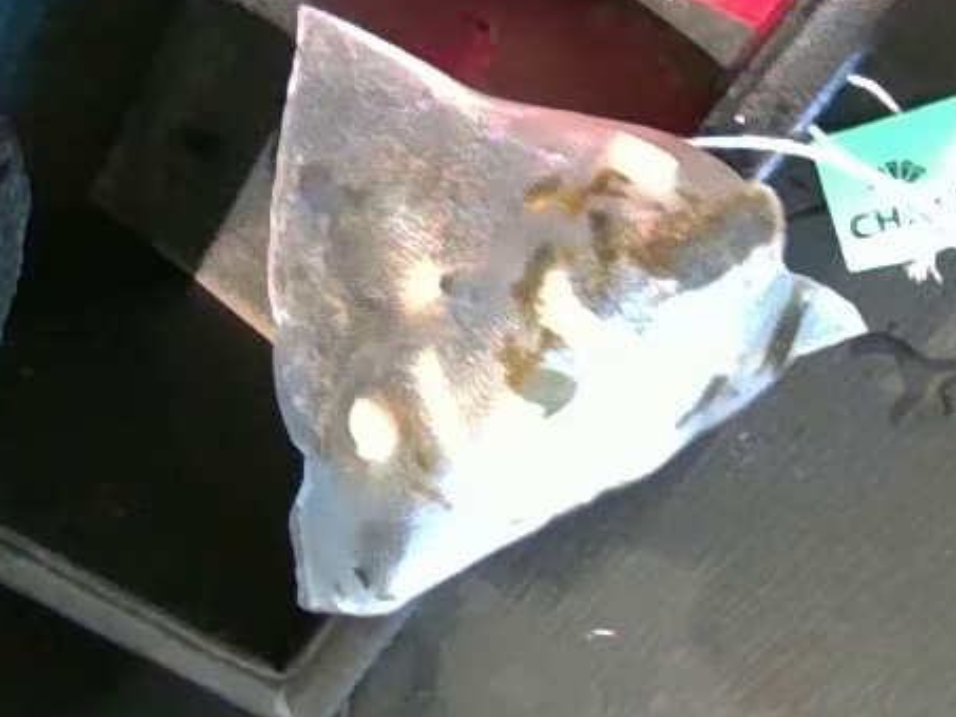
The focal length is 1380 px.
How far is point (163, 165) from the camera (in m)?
0.21
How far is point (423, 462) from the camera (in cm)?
10.7
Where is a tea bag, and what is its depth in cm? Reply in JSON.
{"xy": [539, 296], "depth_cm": 10.1}
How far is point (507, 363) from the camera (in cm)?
10.3
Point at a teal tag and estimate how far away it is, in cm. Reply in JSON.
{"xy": [914, 216], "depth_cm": 18.0}
